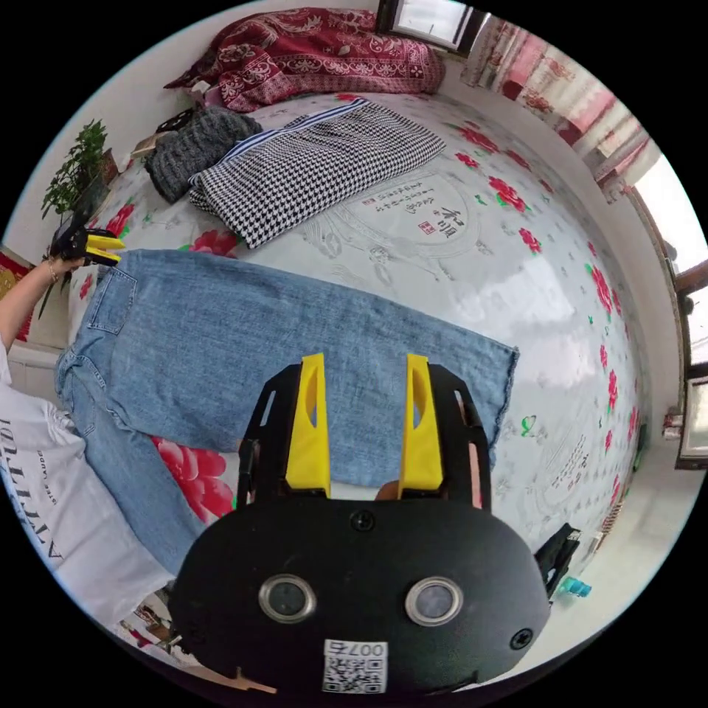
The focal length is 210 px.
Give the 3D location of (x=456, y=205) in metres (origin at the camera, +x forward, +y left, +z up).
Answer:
(0.380, -0.244, 0.380)

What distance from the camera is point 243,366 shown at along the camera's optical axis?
0.279 meters

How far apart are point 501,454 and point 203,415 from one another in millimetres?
518

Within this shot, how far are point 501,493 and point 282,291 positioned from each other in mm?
545

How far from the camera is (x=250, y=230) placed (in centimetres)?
26.9

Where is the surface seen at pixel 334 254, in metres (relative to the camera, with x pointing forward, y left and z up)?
(0.333, 0.038, 0.190)

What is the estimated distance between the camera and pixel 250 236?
0.274m

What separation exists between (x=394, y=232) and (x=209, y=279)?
1.133 ft

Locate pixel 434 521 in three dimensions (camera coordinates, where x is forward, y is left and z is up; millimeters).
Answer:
(43, -21, -42)

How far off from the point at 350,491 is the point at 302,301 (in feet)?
0.978

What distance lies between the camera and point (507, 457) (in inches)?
12.37

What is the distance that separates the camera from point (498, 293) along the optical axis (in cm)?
35.4

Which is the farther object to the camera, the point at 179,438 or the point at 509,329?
the point at 509,329

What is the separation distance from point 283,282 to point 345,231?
0.160 metres

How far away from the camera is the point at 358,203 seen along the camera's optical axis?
35.3cm

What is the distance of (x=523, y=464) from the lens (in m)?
0.317

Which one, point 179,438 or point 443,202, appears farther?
point 443,202

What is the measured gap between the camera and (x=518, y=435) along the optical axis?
0.321 metres

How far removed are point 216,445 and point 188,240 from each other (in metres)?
0.418

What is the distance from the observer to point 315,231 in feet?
1.099
